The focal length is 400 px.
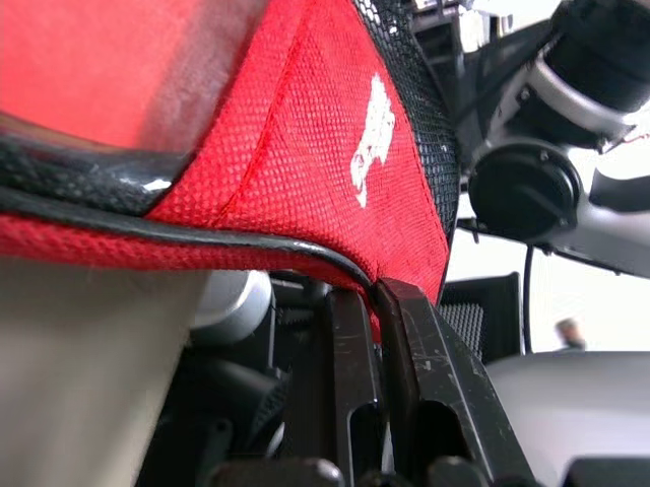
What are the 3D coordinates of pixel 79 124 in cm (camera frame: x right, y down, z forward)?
(-4.0, -2.0, 6.5)

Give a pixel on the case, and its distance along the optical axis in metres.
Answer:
[335, 153], 0.095 metres

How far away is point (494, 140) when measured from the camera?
232 millimetres

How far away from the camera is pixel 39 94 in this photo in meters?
0.063

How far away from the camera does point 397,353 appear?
0.069 meters

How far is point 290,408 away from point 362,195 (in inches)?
2.29

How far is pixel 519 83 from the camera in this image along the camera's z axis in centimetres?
21.4

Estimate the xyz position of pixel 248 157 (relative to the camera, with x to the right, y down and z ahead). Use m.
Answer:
(-0.013, -0.015, 0.070)

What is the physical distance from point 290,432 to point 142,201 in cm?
4.3

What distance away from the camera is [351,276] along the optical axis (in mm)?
92

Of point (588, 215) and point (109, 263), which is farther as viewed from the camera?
point (588, 215)

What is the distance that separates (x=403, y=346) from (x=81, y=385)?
0.073 metres

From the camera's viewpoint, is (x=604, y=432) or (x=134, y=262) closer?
(x=134, y=262)

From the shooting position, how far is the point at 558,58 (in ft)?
0.643

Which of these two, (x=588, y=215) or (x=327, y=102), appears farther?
(x=588, y=215)

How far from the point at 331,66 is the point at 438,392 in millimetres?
78

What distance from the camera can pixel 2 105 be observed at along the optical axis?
0.202ft

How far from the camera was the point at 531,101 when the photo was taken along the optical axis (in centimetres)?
20.9
